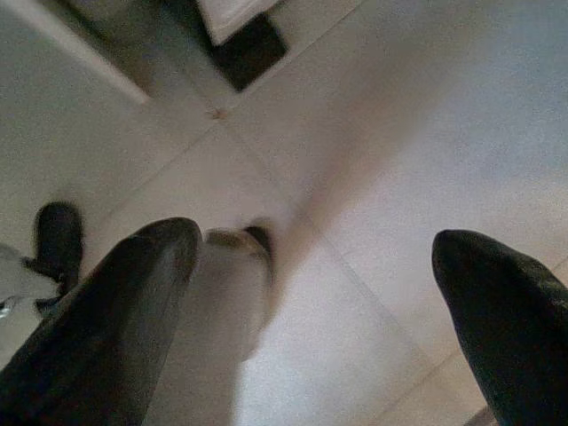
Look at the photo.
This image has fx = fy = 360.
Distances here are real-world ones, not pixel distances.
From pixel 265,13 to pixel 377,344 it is 584 mm.
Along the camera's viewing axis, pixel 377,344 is 618 mm out.
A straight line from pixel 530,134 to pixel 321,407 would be 598 mm long.
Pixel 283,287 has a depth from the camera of 616 mm.
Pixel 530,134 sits 628 mm from the camera.
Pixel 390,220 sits 618 mm from the camera.
